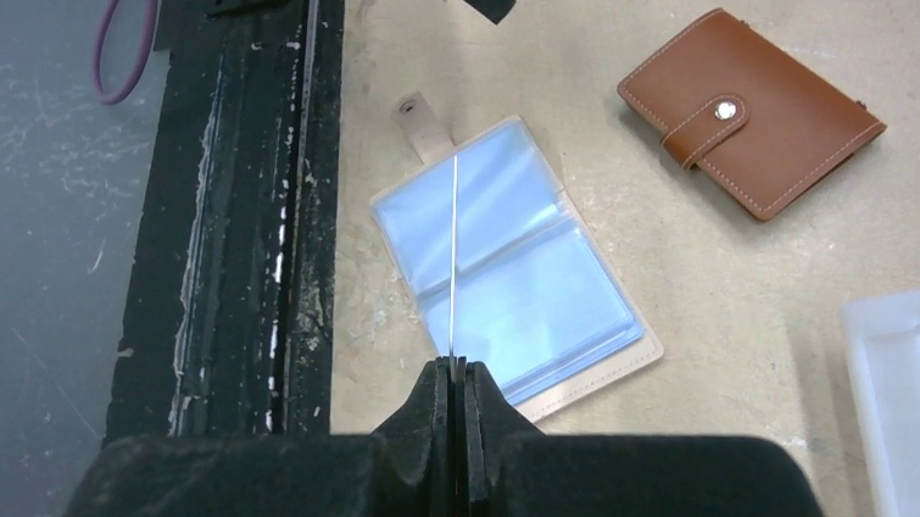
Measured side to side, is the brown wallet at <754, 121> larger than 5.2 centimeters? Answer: yes
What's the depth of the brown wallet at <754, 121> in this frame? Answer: 25.6 centimeters
